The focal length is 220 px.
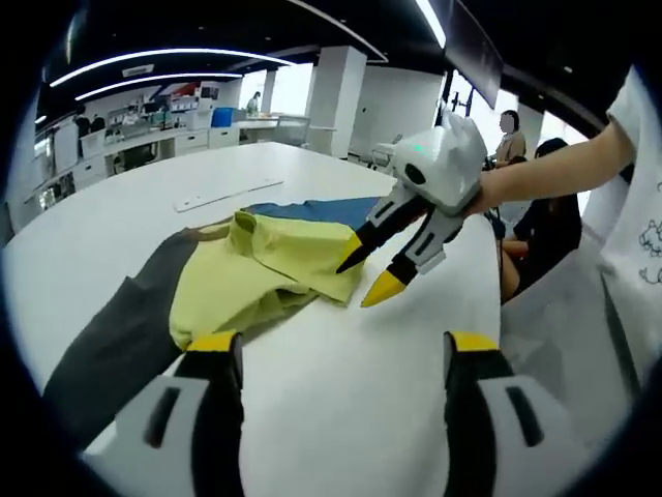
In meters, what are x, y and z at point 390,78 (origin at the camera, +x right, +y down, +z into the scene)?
(1.244, -4.093, 4.183)

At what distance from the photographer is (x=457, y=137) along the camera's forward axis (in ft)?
0.470

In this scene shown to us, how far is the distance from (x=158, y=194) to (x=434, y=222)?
60.6cm

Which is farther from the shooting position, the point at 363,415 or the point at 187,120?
the point at 187,120

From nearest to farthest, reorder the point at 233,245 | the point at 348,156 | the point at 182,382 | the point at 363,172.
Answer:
the point at 182,382 < the point at 233,245 < the point at 363,172 < the point at 348,156

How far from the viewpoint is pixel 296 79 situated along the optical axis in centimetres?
480.1

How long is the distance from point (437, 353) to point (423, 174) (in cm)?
19.0

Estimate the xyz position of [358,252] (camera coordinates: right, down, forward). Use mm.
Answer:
(20, 10, 245)

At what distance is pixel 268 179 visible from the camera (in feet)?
1.887

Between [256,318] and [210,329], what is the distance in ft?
0.160

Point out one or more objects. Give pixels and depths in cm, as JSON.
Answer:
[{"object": "broad white counter", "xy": [362, 393], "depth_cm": 16.1}, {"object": "flat white strip", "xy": [222, 195], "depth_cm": 44.5}]

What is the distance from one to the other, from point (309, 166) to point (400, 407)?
2.538 ft

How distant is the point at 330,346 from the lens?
200mm

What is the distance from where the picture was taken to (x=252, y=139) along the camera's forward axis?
109.14 inches

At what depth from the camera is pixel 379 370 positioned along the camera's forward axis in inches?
7.26

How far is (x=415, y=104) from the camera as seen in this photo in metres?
4.192

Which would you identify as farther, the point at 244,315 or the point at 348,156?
the point at 348,156

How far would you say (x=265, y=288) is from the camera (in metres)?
0.211
